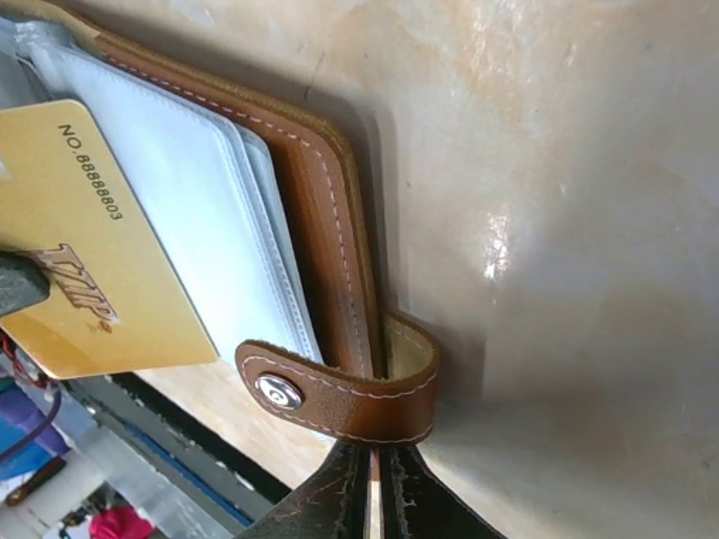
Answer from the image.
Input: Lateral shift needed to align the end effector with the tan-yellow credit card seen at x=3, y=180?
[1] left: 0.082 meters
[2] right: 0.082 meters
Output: [1]
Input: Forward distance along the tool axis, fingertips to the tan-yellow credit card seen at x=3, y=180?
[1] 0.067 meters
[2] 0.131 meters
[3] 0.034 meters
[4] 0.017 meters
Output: [3]
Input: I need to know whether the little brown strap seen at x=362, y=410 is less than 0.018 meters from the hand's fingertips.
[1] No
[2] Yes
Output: [1]
